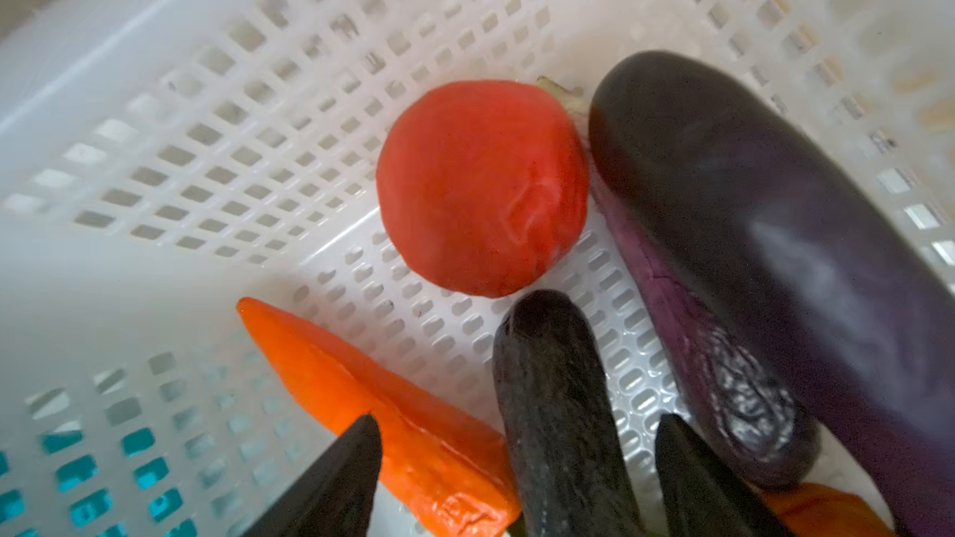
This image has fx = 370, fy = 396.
For the carrot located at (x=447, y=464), the stationary target, which direction must the eggplant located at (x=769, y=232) be moved horizontally in the image? -> left
The carrot stays put; to reach it, must the eggplant move farther from the camera or closer to it? -> farther
As seen in the frame, should the eggplant be carried up or down to reach the carrot? -> down
